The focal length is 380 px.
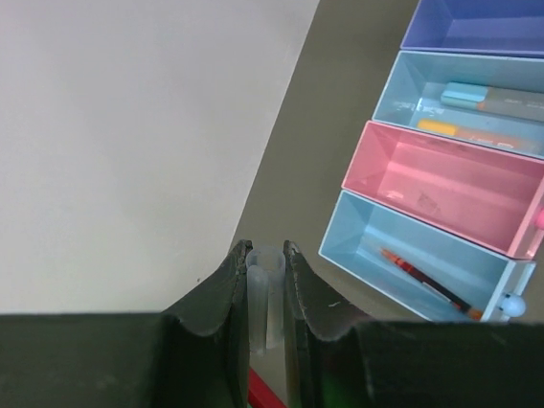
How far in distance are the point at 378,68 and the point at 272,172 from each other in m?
0.21

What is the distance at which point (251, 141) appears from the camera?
1.855 feet

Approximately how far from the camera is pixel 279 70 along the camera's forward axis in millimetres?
555

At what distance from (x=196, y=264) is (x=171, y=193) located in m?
0.13

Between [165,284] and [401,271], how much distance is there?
334 mm

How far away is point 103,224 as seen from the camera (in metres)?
0.46

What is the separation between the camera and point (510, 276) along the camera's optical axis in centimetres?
28.0

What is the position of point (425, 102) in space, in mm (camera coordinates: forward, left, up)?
(415, -170, 113)

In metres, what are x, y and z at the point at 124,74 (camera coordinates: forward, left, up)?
(0.416, 0.166, 0.146)

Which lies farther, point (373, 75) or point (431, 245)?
point (373, 75)

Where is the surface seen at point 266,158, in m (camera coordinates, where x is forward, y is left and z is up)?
(0.580, 0.008, 0.070)

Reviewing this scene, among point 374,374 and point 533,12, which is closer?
point 374,374

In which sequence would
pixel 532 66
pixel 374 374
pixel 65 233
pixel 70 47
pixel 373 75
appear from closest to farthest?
1. pixel 374 374
2. pixel 532 66
3. pixel 70 47
4. pixel 65 233
5. pixel 373 75

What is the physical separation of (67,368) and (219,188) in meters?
0.53

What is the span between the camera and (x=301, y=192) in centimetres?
52.3

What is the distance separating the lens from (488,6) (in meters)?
0.37

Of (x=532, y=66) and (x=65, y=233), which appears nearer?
(x=532, y=66)

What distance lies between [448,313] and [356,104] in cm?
27.2

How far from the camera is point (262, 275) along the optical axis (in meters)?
0.12

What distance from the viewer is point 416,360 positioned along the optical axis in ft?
0.10

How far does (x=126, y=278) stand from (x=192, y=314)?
47.0 cm

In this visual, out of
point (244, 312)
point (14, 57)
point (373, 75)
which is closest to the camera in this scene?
point (244, 312)

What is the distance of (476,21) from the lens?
392 mm
